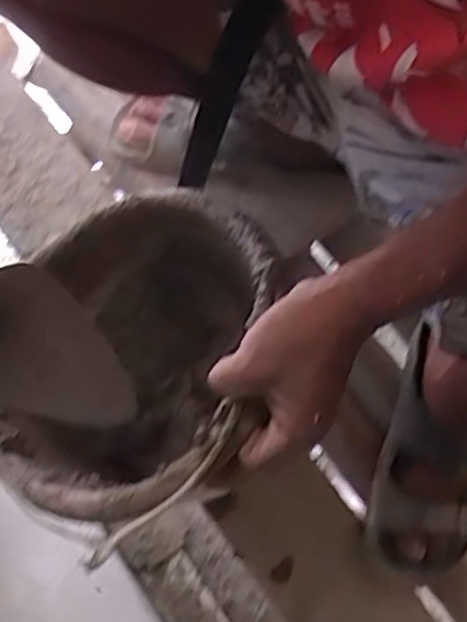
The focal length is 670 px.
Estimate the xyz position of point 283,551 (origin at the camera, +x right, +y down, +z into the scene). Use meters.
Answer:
(0.045, 0.226, 0.635)

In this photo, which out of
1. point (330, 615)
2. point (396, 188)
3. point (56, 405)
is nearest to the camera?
point (56, 405)

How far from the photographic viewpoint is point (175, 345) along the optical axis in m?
0.573

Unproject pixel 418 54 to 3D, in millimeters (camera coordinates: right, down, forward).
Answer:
(74, -105, 287)

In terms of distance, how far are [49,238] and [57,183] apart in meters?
0.059

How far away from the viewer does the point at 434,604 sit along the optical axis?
2.050 ft

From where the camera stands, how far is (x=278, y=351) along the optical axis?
380 mm

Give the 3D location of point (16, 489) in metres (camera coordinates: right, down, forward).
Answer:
(-0.148, 0.121, 0.439)

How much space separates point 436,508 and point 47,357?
0.393 metres

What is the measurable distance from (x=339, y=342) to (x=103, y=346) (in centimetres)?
16.4

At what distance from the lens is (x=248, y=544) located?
2.125 feet

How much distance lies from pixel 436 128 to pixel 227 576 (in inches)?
96.71

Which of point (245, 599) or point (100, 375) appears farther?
point (245, 599)

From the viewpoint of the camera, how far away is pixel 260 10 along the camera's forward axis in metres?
0.417

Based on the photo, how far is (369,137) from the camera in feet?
1.546

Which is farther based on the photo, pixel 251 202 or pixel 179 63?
pixel 251 202

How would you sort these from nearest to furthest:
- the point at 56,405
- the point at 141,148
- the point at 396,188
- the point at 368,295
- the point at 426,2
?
the point at 426,2
the point at 368,295
the point at 56,405
the point at 396,188
the point at 141,148

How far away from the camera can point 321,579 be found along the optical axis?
61.2cm

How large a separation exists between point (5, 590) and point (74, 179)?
612 mm

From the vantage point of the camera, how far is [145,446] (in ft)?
1.789

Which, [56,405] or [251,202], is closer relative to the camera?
[56,405]

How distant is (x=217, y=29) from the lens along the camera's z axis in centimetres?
42.5

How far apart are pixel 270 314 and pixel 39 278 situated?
6.31 inches
